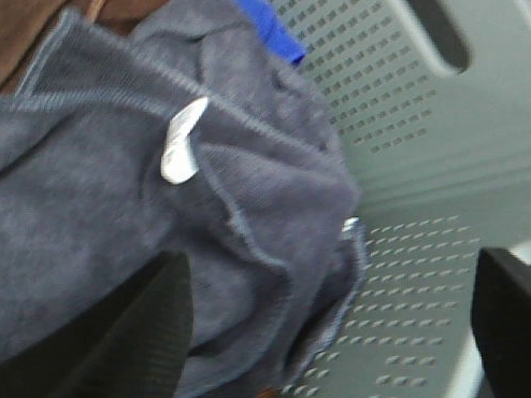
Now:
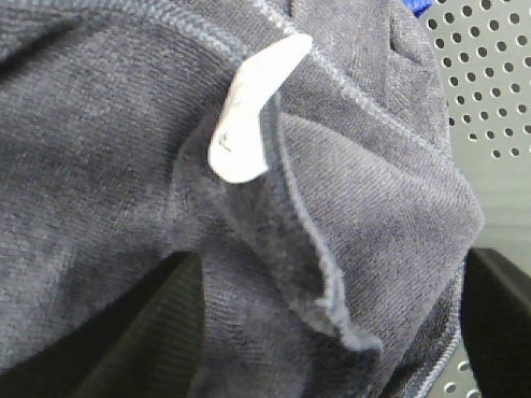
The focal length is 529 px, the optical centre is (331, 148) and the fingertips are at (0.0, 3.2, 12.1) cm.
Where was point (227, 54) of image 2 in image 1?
[163, 114]
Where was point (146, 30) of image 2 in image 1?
[112, 110]
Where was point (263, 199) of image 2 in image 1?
[196, 188]
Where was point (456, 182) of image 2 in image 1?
[334, 171]
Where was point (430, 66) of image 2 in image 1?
[310, 96]
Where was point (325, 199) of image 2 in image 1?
[244, 193]
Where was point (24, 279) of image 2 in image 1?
[63, 267]
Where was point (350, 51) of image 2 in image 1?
[247, 97]
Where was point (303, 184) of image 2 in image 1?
[229, 185]
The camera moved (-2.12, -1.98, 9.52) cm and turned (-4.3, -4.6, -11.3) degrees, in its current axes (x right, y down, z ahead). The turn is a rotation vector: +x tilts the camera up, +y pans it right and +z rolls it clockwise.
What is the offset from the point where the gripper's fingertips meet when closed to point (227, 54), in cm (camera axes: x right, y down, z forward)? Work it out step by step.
Same point in image 1: (163, 114)
Lens distortion: small
Without the rotation = (163, 114) rotated by (4.3, 4.6, 11.3) degrees = (221, 47)
Disparity in y = 47 - 54 = -7 px, too small to triangulate
Estimated depth ~ 13.8 cm
Right of the camera = (x - centre x) * depth / focal length = (227 - 331) * 13.8 / 529 = -2.7 cm
Down from the camera = (y - centre y) * depth / focal length = (54 - 148) * 13.8 / 529 = -2.5 cm
From the fingertips = (right, down, depth) - fingertips = (-2.7, -2.5, 13.8) - (0.0, 3.2, 12.1) = (-2.7, -5.7, 1.7) cm
If I closed now, would that point be between the fingertips? no
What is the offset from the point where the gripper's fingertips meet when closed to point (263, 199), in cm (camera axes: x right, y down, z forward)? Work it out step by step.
Same point in image 1: (196, 188)
Lens distortion: small
Without the rotation = (196, 188) rotated by (4.3, 4.6, 11.3) degrees = (239, 126)
Disparity in y = 126 - 199 = -73 px
Pixels from centre = 126 - 148 = -22 px
Depth = (focal length * move down - pixels from centre * move ahead) / disparity = (529 * (-1.98) - (-22) * 9.52) / (-73) = (-1047.42 - (-209.44)) / (-73) = -837.98 / (-73) = 11.5 cm
Right of the camera = (x - centre x) * depth / focal length = (263 - 331) * 11.5 / 529 = -1.5 cm
Down from the camera = (y - centre y) * depth / focal length = (199 - 148) * 11.5 / 529 = 1.1 cm
From the fingertips = (right, down, depth) - fingertips = (-1.5, 1.1, 11.5) - (0.0, 3.2, 12.1) = (-1.5, -2.1, -0.6) cm
If I closed now, would that point be between the fingertips? no
